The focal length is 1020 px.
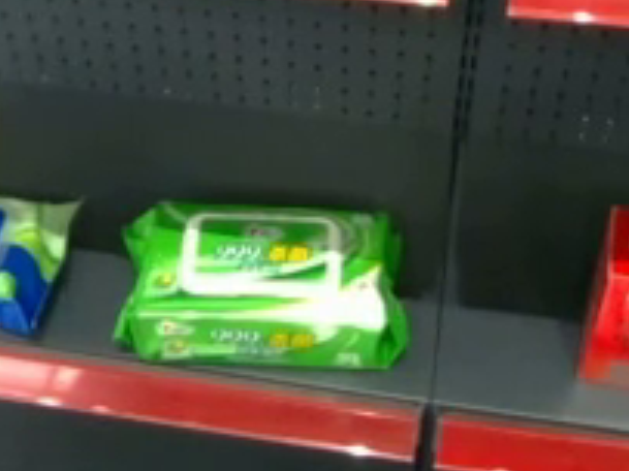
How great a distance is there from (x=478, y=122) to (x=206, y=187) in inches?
9.24

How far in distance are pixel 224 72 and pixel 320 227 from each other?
0.669 feet

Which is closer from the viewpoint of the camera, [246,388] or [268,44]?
[246,388]

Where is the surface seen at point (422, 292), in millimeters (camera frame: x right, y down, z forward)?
(80, 41, 777)

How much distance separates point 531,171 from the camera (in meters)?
0.85

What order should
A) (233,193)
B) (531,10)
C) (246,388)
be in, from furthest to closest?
(233,193)
(246,388)
(531,10)

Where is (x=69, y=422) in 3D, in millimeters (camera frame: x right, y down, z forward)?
(-247, 186, 1052)

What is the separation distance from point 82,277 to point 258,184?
0.16 meters

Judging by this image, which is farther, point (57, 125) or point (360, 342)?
point (57, 125)

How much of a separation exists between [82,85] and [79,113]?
2.9 centimetres

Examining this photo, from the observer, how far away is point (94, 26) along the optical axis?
84.4 cm

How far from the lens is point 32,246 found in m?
0.74

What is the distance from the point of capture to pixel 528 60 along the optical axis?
0.81m

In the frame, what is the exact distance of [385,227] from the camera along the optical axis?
74.5 centimetres

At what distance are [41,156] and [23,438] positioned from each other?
13.14 inches

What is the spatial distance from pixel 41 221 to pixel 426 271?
289mm

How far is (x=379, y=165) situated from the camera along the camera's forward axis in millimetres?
848

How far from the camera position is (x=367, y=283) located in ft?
2.31

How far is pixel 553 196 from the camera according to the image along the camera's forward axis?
83.2cm

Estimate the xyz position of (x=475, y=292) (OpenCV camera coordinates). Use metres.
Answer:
(0.119, 0.041, 0.779)

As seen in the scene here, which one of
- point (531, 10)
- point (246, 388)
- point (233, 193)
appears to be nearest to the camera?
point (531, 10)

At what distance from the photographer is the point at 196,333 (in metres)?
0.70

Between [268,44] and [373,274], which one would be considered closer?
[373,274]
